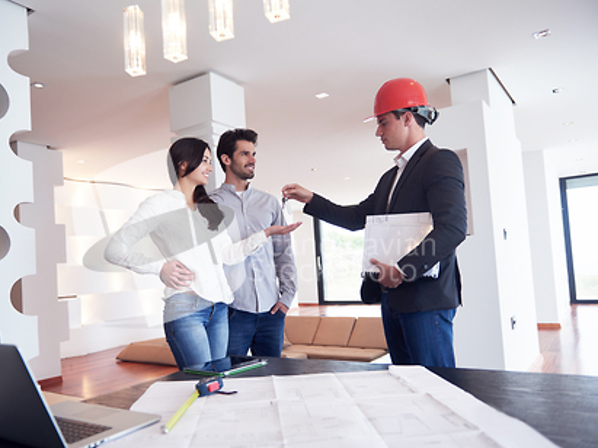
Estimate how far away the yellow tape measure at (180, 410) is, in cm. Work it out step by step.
Edges: (198, 392), (162, 433)
Actual size ≈ 8.7 cm
Apparent size = √((198 - 162)² + (433 - 392)²) = 55 px
Focal length ≈ 470 px
Depth = focal length × actual size / apparent size = 470 × 8.7 / 55 = 74.3 cm
